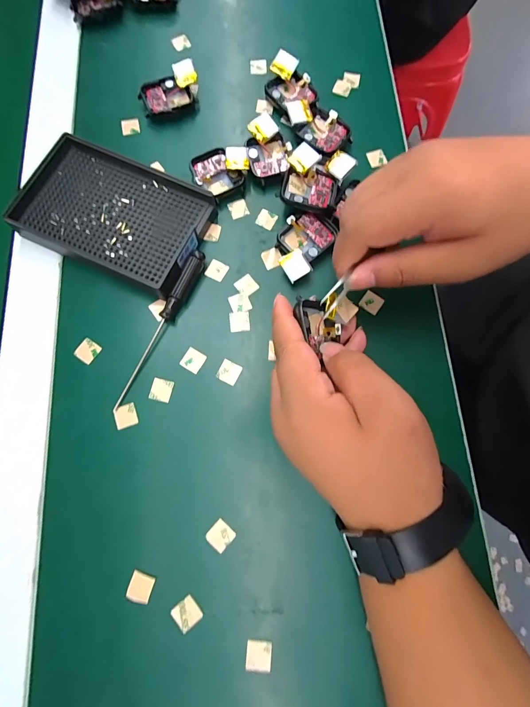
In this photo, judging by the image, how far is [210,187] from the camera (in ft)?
0.928

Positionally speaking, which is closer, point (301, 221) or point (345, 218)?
point (345, 218)

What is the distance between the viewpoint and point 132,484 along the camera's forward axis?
0.228 meters

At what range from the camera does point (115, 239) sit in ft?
0.837

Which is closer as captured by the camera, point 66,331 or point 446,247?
point 446,247

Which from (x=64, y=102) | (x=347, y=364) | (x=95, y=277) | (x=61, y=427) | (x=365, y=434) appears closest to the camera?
(x=365, y=434)

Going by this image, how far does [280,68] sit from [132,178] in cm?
16.7

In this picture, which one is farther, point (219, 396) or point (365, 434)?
point (219, 396)

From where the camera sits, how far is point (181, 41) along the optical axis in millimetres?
320

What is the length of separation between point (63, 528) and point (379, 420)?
0.711ft

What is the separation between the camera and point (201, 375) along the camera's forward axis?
9.65 inches

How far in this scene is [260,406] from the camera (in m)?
0.242

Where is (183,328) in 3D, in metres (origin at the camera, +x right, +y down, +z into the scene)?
(-0.063, -0.019, 0.255)

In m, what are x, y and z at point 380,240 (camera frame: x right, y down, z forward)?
(0.065, -0.063, 0.185)

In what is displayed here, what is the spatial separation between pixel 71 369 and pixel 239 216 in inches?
7.07

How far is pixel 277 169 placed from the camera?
0.281 metres

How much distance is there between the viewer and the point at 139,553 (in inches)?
8.62

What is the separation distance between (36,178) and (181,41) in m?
0.200

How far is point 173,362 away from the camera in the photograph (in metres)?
0.248

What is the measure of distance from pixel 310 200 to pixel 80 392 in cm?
22.9

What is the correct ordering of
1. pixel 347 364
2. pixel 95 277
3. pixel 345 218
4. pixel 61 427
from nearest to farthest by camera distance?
pixel 347 364, pixel 345 218, pixel 61 427, pixel 95 277

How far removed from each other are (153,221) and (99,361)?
0.382ft

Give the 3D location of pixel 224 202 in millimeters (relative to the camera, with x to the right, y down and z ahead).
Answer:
(-35, -128, 280)
